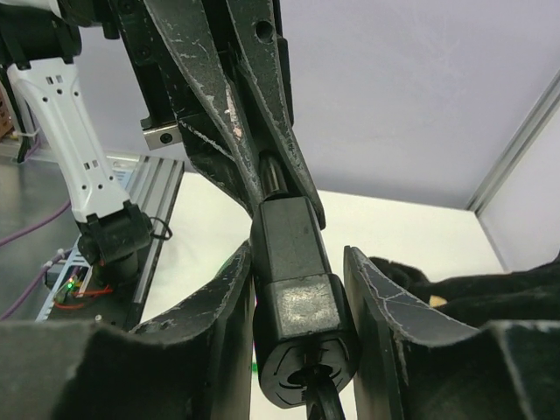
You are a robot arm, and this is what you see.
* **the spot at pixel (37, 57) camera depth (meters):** 0.437
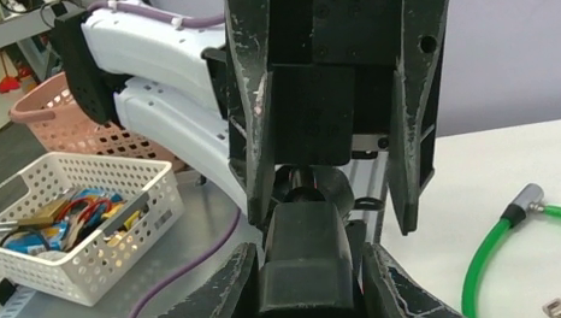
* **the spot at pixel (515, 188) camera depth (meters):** 0.574
